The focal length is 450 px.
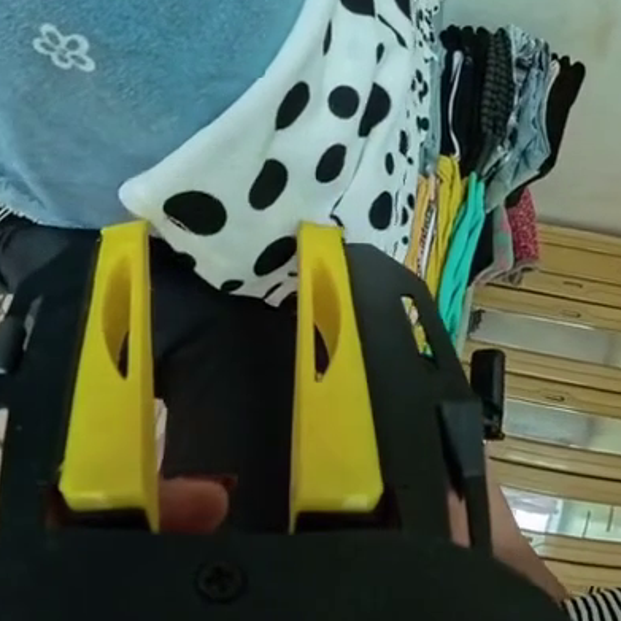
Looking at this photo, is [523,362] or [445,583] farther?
[523,362]

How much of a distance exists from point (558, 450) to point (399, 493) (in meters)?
2.565

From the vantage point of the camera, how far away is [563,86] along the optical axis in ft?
3.707

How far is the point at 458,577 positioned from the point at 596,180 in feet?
8.036

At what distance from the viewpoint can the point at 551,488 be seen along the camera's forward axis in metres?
2.126

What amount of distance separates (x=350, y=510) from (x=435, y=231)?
100.5 cm

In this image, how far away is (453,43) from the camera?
123.8cm

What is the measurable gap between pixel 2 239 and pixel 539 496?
253.9 centimetres

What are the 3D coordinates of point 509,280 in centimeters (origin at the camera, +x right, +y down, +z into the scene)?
(97.9, -12.4, 211.5)

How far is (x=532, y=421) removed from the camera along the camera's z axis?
2.216 meters

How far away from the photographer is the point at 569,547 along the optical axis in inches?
80.07

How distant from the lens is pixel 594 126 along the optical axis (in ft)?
5.243

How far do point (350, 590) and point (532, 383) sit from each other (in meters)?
2.502

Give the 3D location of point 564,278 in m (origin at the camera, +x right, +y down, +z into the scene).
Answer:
(1.402, -0.131, 2.281)

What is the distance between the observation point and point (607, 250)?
89.70 inches

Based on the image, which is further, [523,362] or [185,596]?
[523,362]

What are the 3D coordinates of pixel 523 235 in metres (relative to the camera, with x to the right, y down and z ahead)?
(0.949, -0.299, 1.868)

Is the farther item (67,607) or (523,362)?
(523,362)

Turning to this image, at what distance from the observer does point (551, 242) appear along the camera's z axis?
7.705 ft

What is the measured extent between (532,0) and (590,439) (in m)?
2.067

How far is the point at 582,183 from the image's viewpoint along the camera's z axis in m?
2.006
